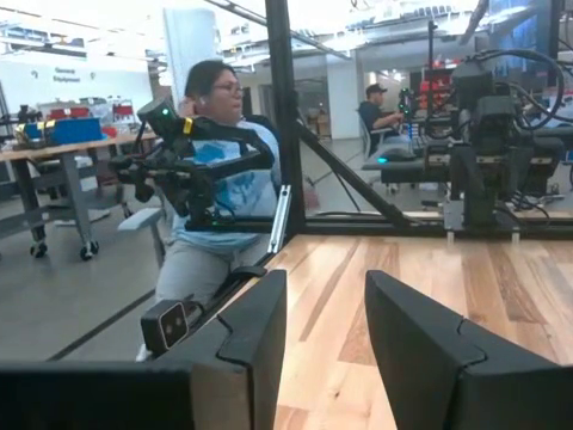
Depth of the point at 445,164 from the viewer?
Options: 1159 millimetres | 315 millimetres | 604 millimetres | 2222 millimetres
604 millimetres
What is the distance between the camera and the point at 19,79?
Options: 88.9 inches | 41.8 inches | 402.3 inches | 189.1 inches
189.1 inches
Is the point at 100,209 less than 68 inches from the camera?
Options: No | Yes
No
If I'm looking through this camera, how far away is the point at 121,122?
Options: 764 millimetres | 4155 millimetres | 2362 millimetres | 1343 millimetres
4155 millimetres
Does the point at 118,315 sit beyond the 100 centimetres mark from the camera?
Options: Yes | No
Yes
